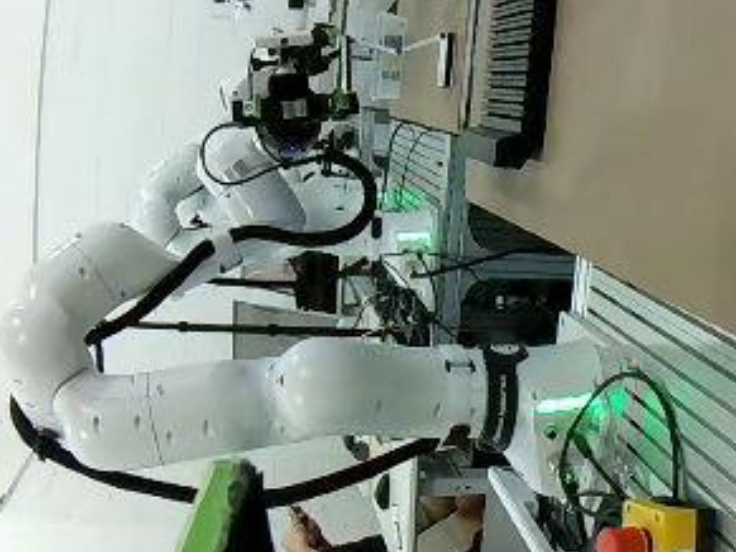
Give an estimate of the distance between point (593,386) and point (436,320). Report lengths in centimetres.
115.5 centimetres
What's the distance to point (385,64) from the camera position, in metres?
3.066 metres
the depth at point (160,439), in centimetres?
100.5 centimetres
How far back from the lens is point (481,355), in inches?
42.2 inches
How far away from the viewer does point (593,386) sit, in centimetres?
105.1 centimetres
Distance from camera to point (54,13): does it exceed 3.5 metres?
Yes
